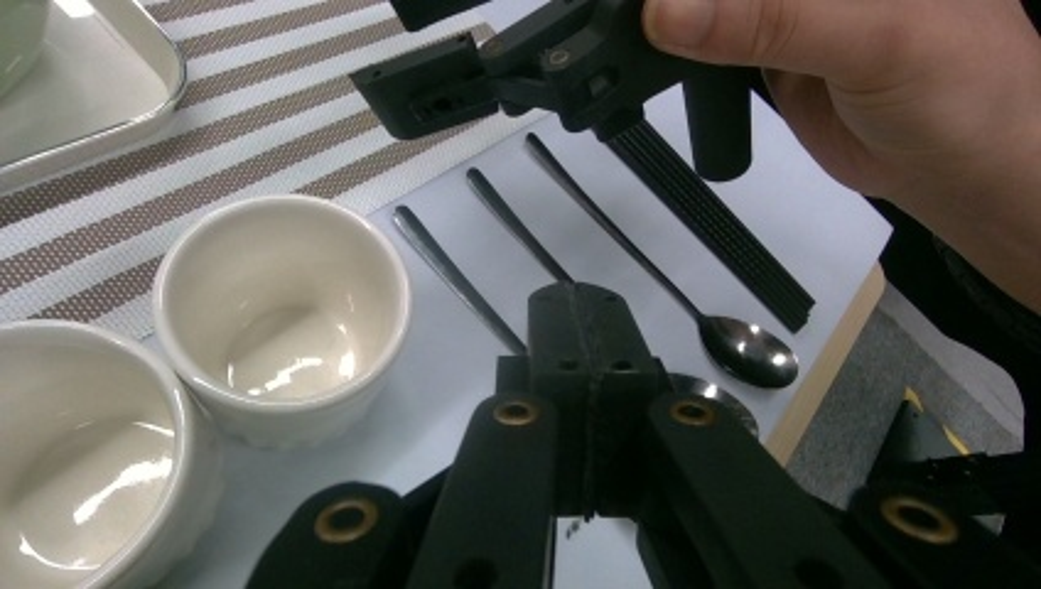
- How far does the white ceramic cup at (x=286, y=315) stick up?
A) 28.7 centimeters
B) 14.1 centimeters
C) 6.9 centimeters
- C)
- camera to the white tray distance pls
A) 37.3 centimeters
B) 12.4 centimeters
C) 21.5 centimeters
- C)
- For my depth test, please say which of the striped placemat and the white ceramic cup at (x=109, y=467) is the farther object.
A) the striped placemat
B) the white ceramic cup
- A)
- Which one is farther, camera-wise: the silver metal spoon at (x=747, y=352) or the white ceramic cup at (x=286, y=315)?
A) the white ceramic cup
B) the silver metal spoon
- B)
